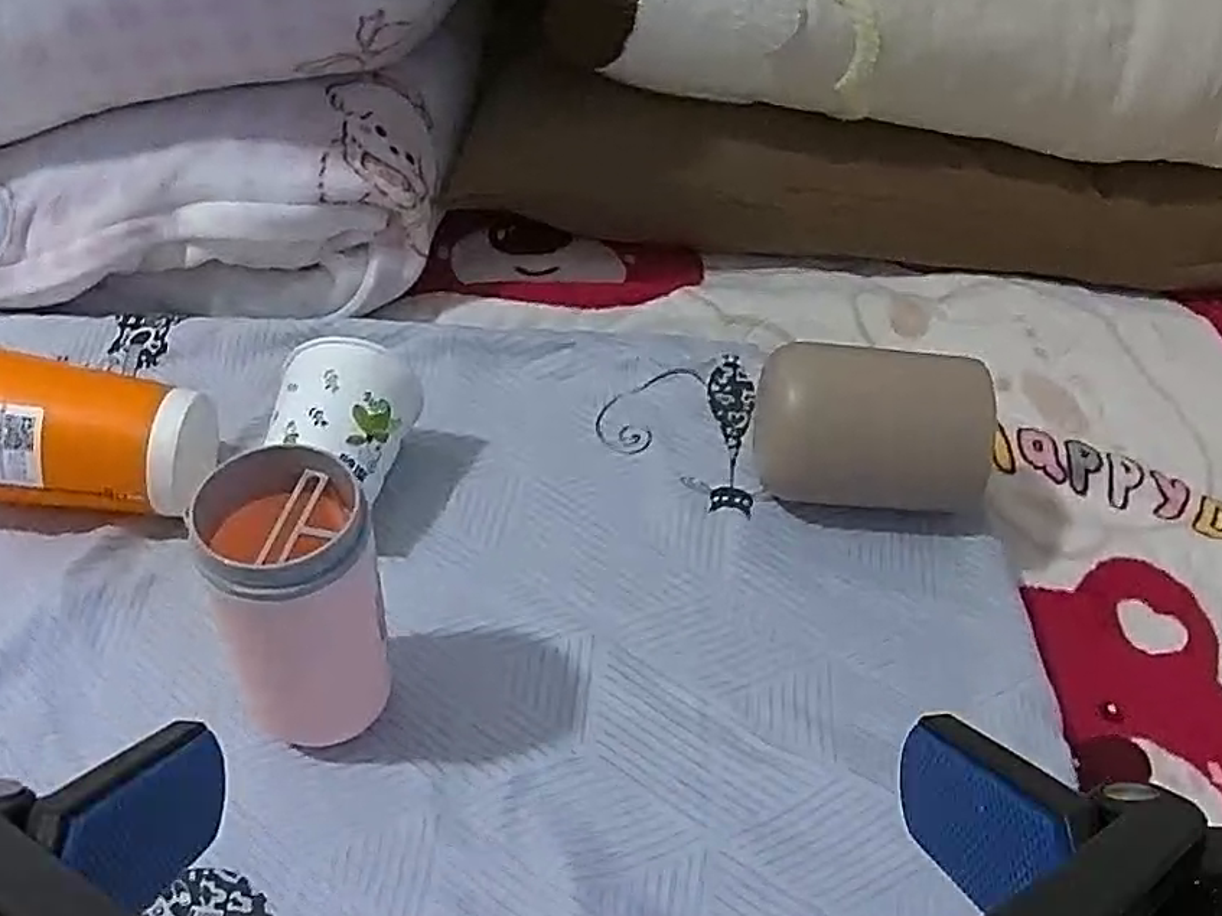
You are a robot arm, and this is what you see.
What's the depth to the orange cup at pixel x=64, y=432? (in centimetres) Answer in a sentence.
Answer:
The distance from the camera to the orange cup at pixel x=64, y=432 is 45.0 cm.
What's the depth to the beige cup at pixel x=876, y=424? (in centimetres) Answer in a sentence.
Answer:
The distance from the camera to the beige cup at pixel x=876, y=424 is 46.5 cm.
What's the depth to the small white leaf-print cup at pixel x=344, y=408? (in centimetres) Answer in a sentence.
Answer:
The distance from the camera to the small white leaf-print cup at pixel x=344, y=408 is 47.0 cm.
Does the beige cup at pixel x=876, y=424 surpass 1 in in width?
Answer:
Yes.
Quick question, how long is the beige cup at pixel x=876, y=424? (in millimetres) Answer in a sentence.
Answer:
A ruler laid along the beige cup at pixel x=876, y=424 would read about 112 mm.
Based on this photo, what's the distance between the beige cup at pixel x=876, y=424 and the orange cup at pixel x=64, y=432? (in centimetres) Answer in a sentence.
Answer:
The real-world distance between the beige cup at pixel x=876, y=424 and the orange cup at pixel x=64, y=432 is approximately 36.6 cm.
